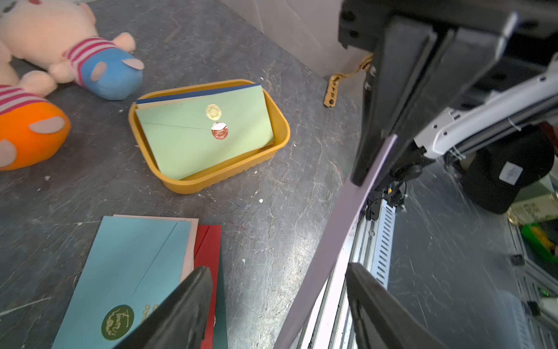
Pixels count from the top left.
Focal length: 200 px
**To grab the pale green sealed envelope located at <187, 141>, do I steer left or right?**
left

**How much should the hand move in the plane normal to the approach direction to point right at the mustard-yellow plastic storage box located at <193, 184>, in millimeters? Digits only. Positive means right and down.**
-120, 58

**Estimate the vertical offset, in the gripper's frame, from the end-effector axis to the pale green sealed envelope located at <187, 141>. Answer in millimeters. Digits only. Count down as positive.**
22

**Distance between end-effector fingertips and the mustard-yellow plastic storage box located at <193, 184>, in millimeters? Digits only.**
219

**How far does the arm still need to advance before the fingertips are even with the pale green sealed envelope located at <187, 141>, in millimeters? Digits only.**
241

